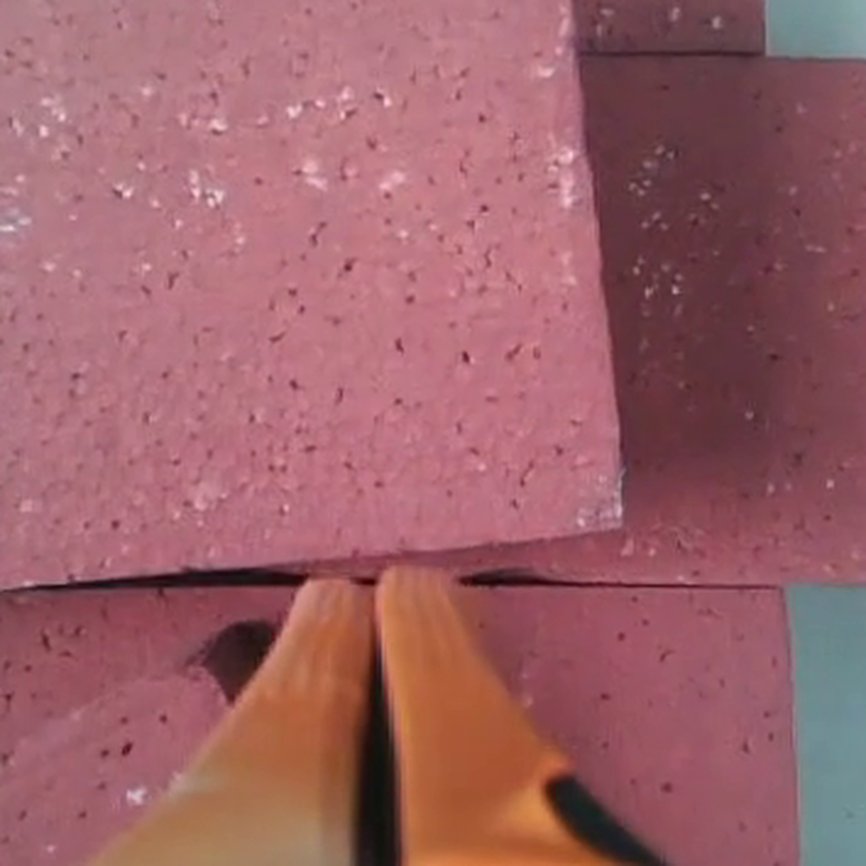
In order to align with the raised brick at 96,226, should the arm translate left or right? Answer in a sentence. For alignment with the raised brick at 96,226, the direction of travel is left.
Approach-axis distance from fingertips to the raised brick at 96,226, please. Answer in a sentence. To be level with the raised brick at 96,226, the gripper must still advance 4.0 inches.
